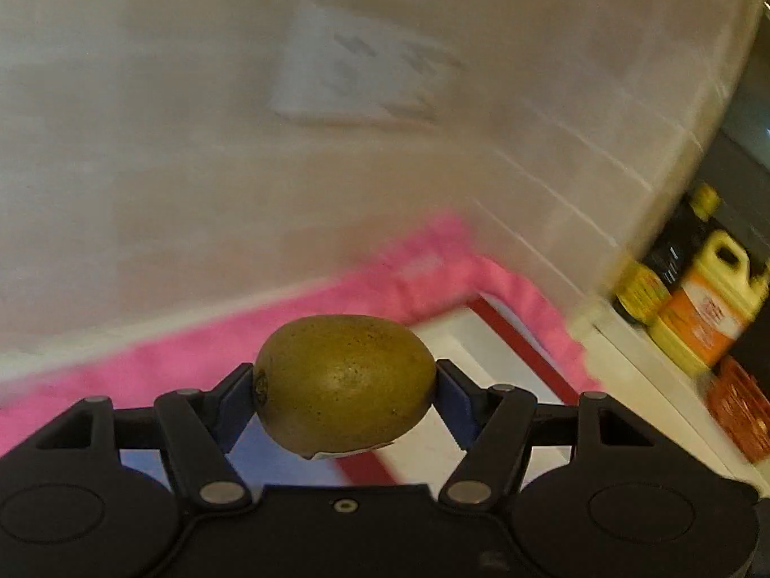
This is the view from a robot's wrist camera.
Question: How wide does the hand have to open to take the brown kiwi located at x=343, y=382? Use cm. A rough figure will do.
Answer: 6 centimeters.

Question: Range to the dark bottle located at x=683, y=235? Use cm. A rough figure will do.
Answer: 52 centimeters.

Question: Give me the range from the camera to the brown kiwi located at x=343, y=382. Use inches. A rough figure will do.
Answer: 5 inches.

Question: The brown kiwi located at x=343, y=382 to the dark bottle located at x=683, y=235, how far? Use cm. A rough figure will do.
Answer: 68 centimeters.

